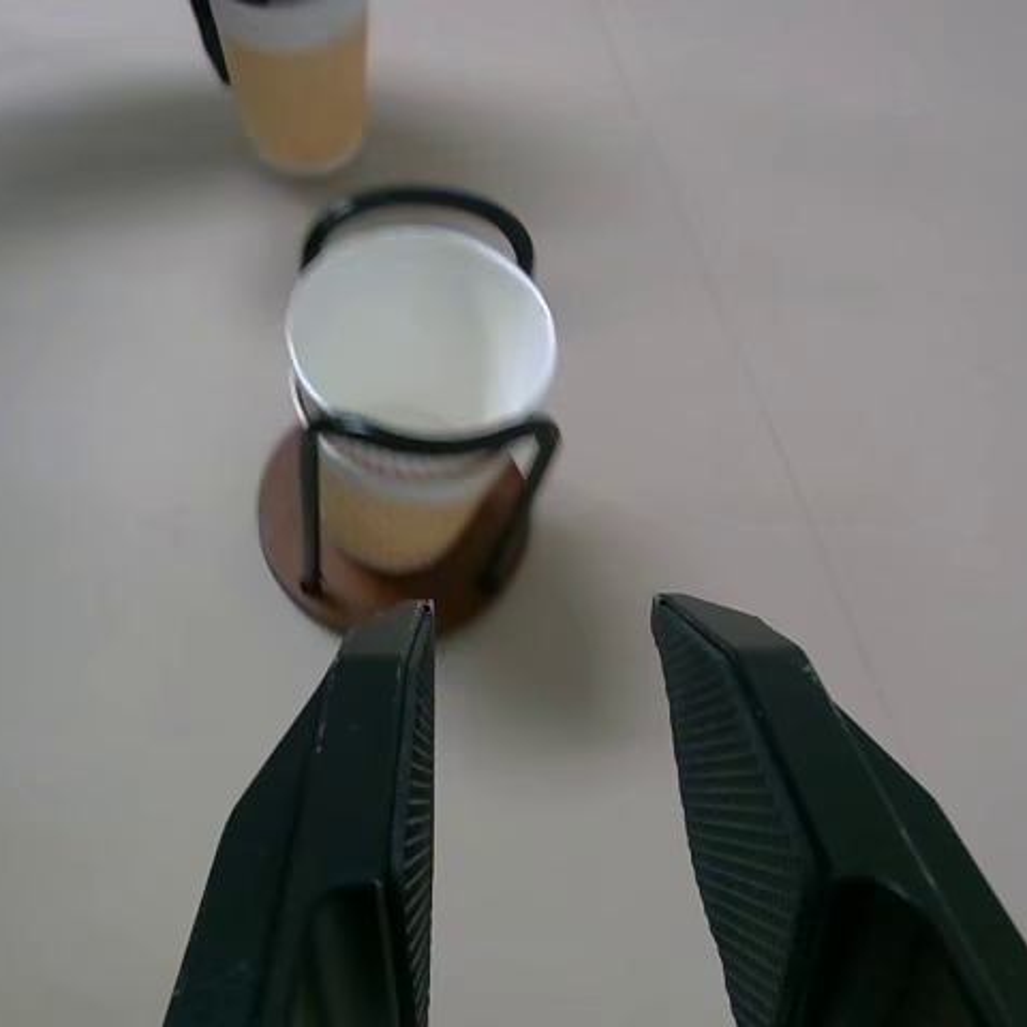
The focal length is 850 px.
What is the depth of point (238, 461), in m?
0.33
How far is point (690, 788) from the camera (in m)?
0.09
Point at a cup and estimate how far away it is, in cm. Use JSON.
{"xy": [296, 54], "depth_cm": 33.3}
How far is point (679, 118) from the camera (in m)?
0.46
